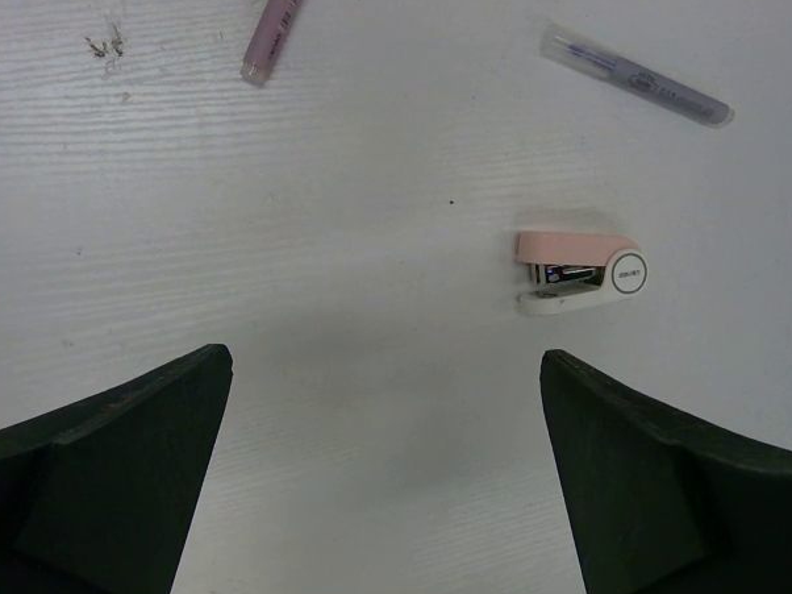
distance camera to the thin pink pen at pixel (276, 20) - 218mm
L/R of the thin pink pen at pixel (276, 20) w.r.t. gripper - left
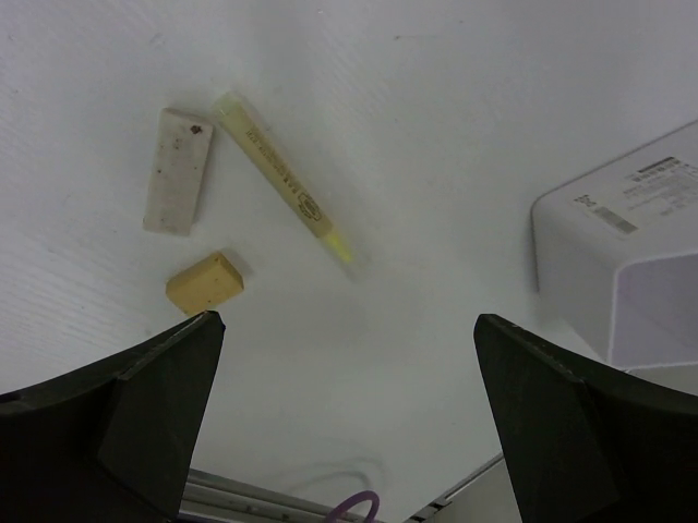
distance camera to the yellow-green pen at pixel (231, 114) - 184mm
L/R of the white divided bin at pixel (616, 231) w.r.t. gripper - right
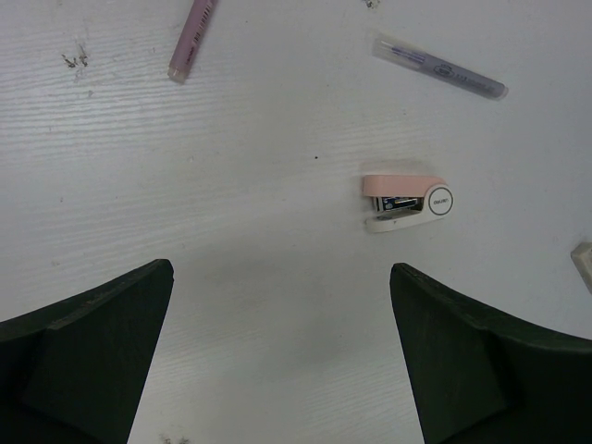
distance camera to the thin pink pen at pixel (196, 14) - 224mm
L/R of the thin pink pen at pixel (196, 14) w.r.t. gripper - left
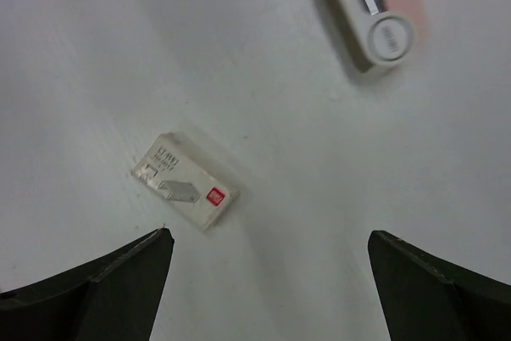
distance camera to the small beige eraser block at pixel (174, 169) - 187mm
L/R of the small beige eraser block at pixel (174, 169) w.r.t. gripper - left
